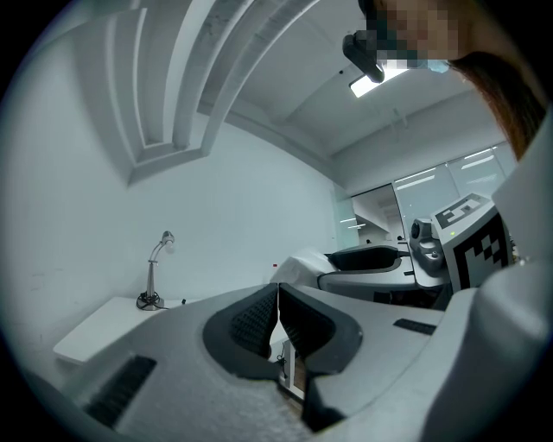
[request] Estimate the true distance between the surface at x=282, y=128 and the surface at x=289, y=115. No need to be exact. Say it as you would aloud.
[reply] thirty-two centimetres
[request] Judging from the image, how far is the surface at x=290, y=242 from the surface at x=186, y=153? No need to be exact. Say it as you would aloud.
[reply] one hundred twenty-four centimetres
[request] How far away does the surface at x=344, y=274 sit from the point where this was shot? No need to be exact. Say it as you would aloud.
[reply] twelve centimetres
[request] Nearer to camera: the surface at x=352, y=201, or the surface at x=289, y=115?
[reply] the surface at x=289, y=115
